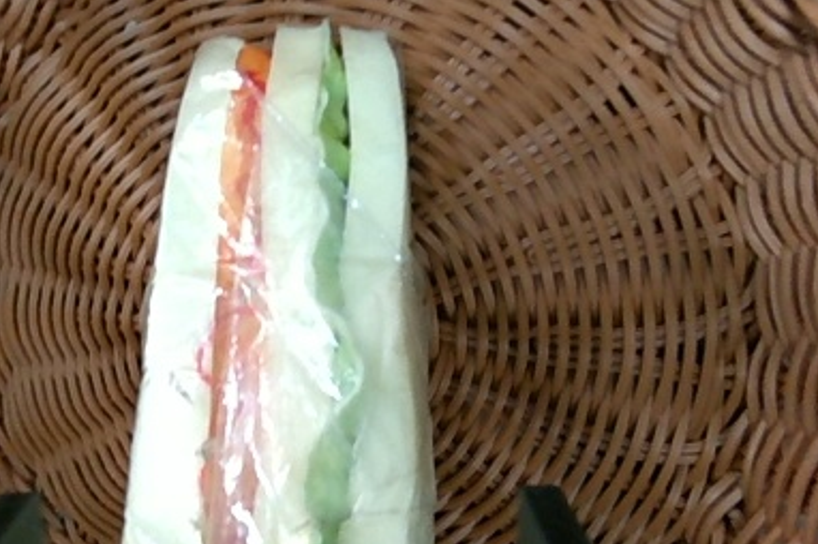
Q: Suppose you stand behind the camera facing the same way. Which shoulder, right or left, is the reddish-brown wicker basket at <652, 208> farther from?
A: left
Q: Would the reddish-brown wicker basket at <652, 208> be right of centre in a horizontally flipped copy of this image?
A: no
